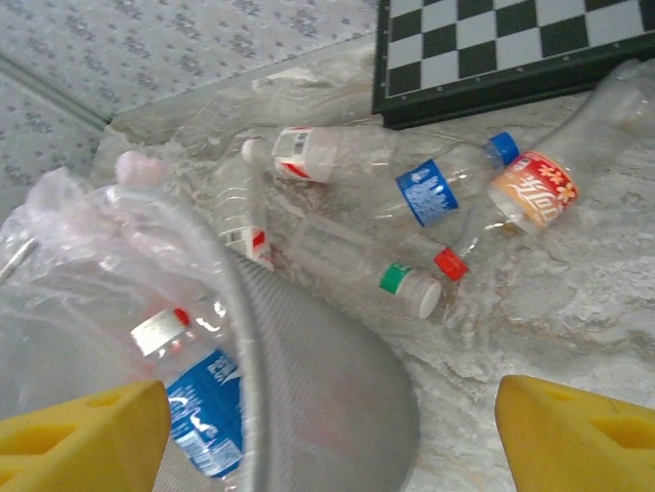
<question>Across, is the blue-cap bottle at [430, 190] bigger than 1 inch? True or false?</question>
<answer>true</answer>
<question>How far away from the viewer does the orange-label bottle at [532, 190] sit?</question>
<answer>roughly 13 inches</answer>
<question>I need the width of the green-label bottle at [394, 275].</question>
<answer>roughly 2 inches</answer>
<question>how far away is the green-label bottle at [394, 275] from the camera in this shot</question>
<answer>roughly 15 inches</answer>
